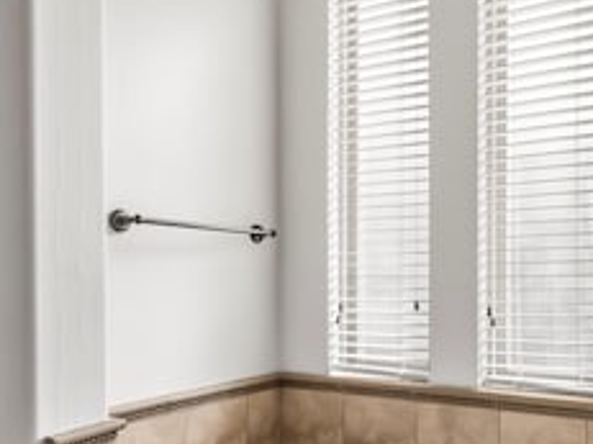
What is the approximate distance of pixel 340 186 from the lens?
2.49 m

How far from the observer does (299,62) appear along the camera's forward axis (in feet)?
8.44

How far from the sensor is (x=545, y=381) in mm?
2010

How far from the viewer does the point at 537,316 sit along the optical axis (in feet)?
6.68

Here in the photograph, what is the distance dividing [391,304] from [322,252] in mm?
318

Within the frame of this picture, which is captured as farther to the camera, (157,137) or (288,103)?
(288,103)

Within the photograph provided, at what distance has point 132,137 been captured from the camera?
6.79 ft

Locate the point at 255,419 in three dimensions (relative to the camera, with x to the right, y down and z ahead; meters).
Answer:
(-0.13, 0.69, 2.42)

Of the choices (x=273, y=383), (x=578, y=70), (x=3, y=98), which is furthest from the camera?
(x=273, y=383)

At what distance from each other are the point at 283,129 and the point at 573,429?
142 cm

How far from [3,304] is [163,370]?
0.64 m

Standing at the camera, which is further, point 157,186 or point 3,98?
point 157,186

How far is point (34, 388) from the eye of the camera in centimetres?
153

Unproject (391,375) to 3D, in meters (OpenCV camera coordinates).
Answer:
(0.33, 0.52, 2.33)

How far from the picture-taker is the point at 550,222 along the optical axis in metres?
2.01

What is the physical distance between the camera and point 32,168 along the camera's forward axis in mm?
1558

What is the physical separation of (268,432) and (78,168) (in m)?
1.26

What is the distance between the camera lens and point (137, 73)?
2.10 meters

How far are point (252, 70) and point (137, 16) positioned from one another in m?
0.50

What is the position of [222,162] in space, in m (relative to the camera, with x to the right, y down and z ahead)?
(-0.23, -0.19, 2.36)

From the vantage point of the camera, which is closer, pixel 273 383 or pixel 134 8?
pixel 134 8

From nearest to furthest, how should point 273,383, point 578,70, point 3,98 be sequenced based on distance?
point 3,98 → point 578,70 → point 273,383

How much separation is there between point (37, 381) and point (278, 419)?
1.17 meters
